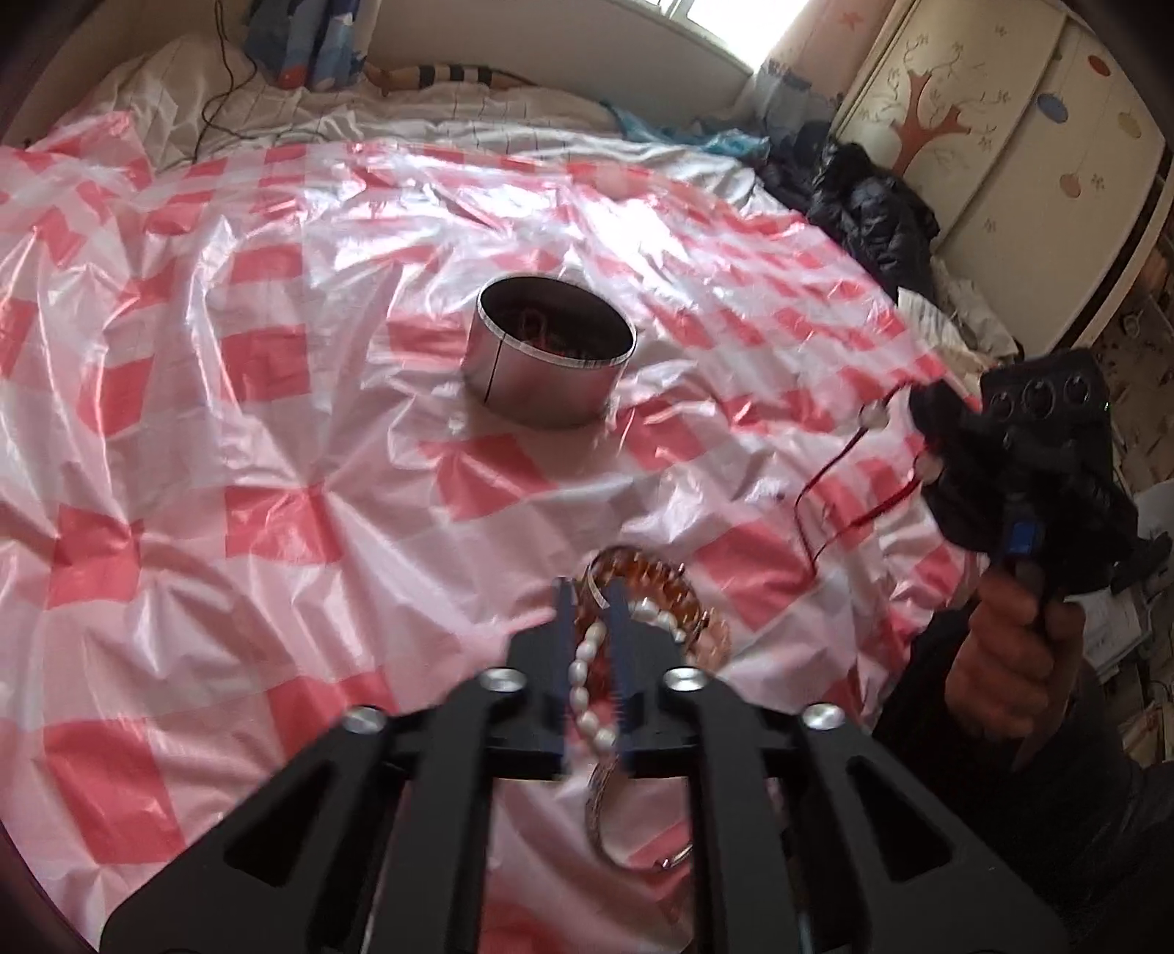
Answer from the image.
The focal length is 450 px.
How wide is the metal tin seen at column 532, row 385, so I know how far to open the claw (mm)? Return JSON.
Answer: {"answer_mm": 89}
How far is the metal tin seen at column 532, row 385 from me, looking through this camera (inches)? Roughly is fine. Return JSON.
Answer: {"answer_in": 10}
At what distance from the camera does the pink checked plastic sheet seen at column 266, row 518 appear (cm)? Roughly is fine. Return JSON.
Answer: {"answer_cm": 17}
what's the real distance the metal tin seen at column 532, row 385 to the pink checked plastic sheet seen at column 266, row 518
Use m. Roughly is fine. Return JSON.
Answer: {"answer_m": 0.15}
